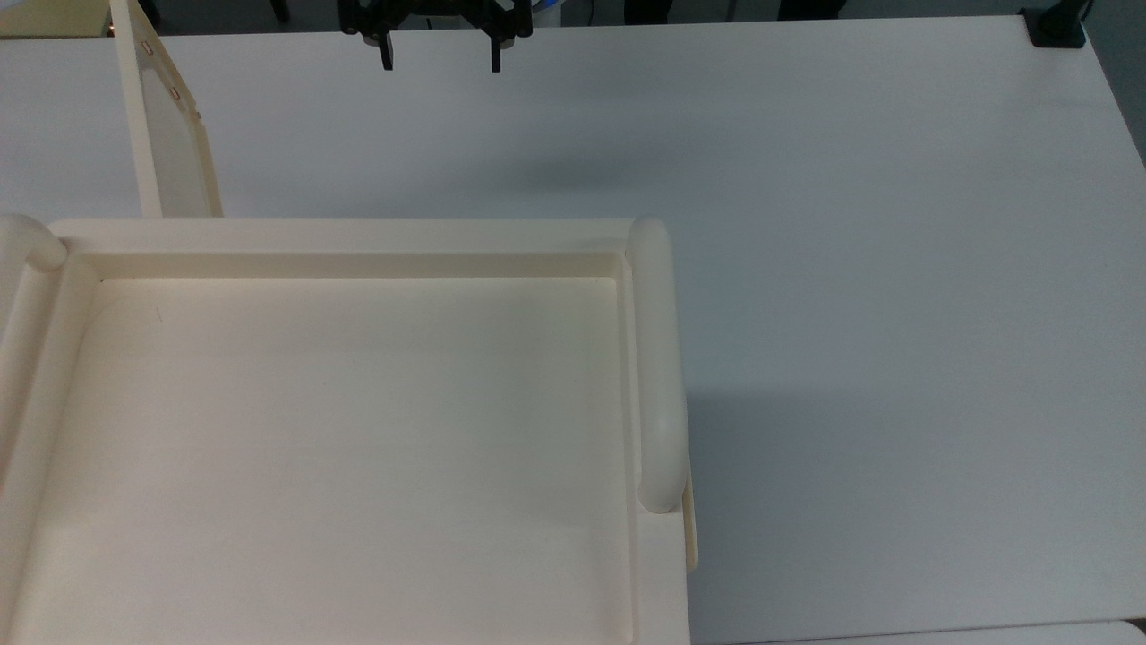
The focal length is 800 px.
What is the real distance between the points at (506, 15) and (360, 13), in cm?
11.4
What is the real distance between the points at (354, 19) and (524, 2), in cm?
13.2
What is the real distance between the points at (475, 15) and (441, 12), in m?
0.03
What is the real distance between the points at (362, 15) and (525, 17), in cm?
12.8
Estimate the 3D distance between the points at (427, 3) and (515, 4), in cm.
6.6
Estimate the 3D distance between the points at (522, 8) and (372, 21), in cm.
12.0
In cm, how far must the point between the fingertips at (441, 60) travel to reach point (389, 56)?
4.4
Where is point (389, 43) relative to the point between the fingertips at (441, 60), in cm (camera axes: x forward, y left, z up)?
-1.7, 4.0, 0.8
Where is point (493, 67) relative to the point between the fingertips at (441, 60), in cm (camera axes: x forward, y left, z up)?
-0.5, -4.5, -0.8
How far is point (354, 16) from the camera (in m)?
0.61
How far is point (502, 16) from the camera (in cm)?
64.0
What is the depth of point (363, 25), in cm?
63.0
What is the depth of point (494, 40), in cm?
64.7
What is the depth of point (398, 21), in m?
0.61
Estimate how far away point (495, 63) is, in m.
0.67
